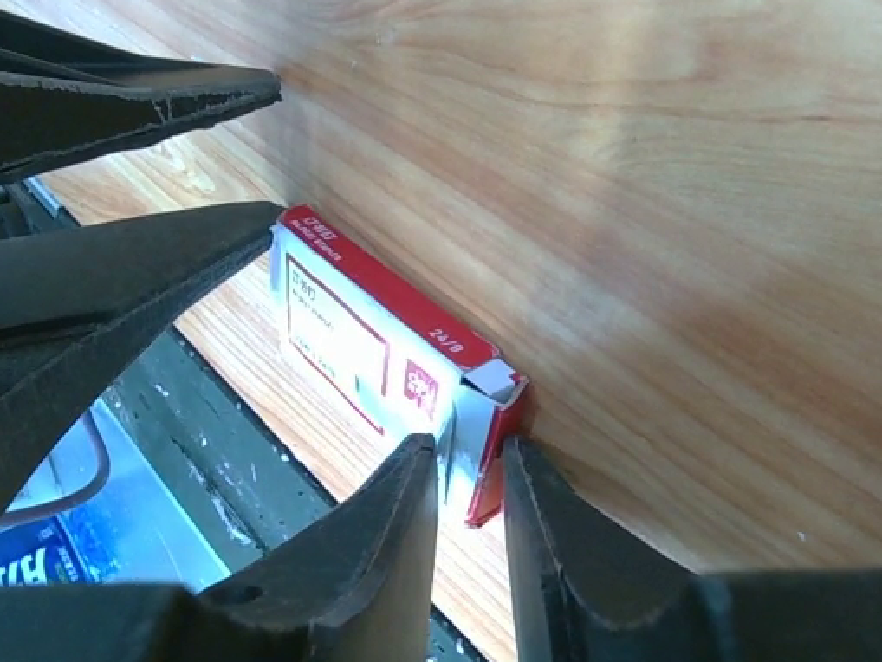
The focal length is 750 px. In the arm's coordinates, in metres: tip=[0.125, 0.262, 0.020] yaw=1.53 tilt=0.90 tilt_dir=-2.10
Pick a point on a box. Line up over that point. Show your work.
Box: pixel (421, 375)
Spot straight below the gripper: (450, 450)
Gap right in the image ≈ -0.008 m
Gap up in the image ≈ 0.015 m
Image right, in the arm's axes = (cos(yaw), sin(yaw)) = (cos(1.53), sin(1.53)) = (0.041, 0.999)
Image up, in the arm's axes = (-sin(yaw), cos(yaw)) = (-0.999, 0.041)
Move = gap right × image right + gap up × image up = -0.008 × (0.041, 0.999) + 0.015 × (-0.999, 0.041) = (-0.015, -0.007) m
New position = tip + move = (0.125, 0.262) + (-0.015, -0.007) = (0.110, 0.255) m
Length of the move = √((-0.015)² + (-0.007)²) = 0.017 m
Lined up before the move (within 0.02 m)? 0.017 < 0.02, so yes
